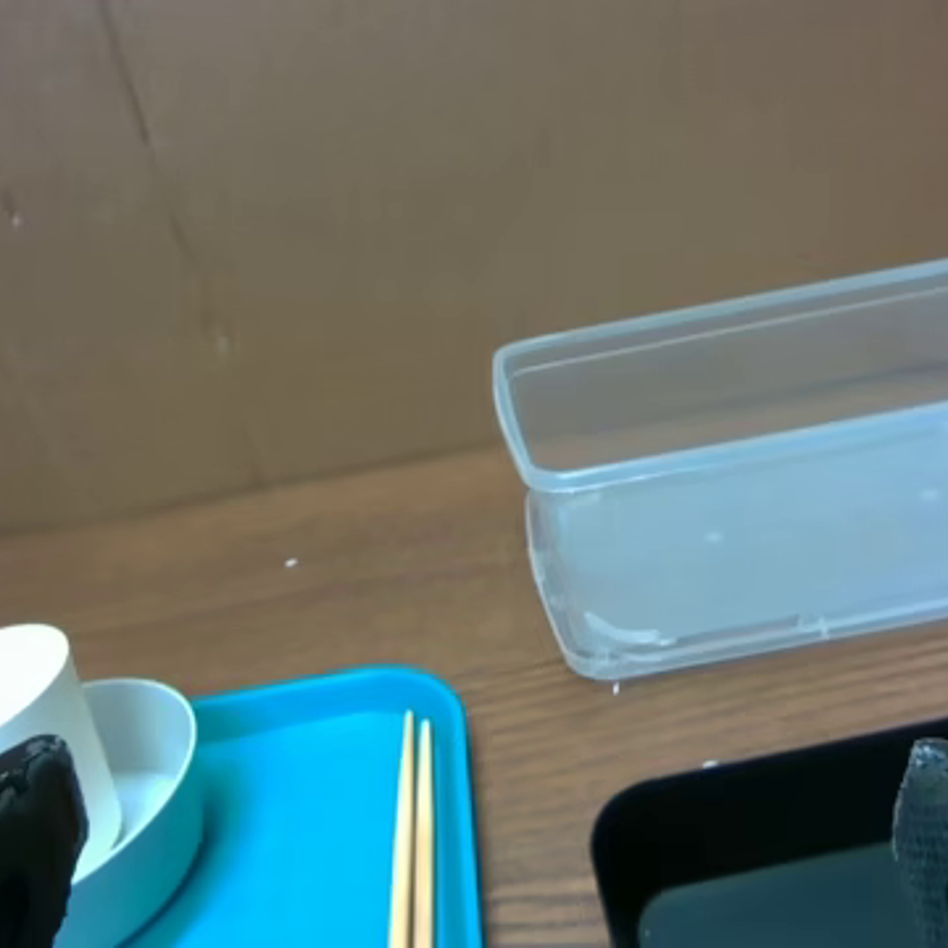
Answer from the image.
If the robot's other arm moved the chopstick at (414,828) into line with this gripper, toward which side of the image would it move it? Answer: Right
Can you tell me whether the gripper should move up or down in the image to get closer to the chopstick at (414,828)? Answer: Down
